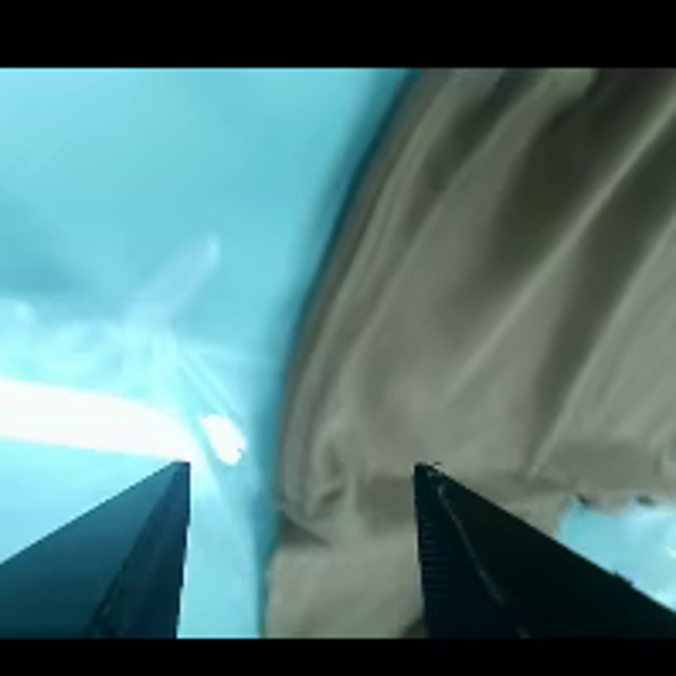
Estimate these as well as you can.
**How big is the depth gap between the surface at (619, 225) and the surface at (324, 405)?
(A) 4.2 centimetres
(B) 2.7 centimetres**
(A) 4.2 centimetres

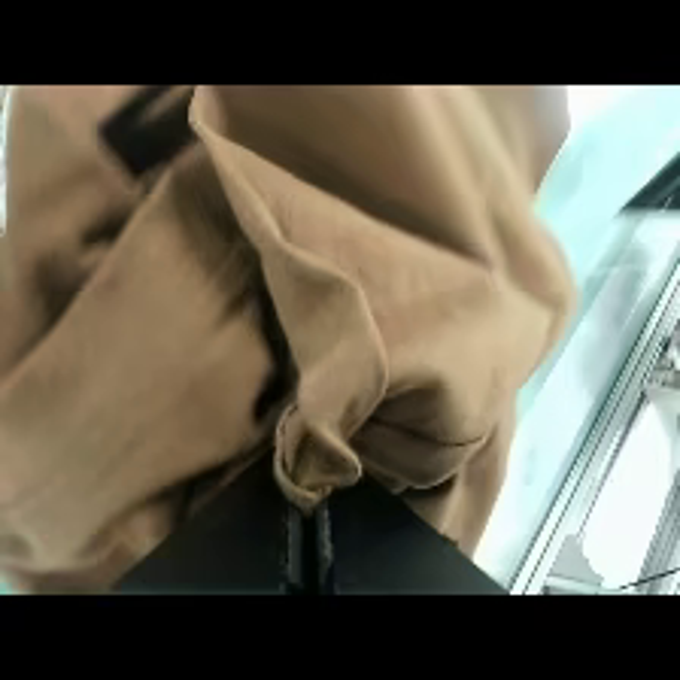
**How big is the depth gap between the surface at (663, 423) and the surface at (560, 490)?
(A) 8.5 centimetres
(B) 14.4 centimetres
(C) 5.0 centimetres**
(A) 8.5 centimetres

